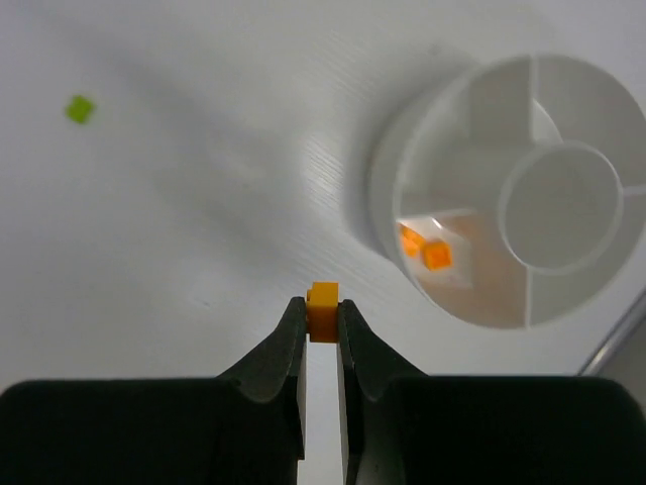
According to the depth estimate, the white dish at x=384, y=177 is 23.8 centimeters from the camera.
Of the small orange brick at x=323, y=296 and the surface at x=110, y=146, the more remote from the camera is the surface at x=110, y=146.
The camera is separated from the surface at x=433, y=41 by 27.0 centimeters.
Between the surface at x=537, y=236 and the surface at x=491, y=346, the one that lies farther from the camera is the surface at x=491, y=346.
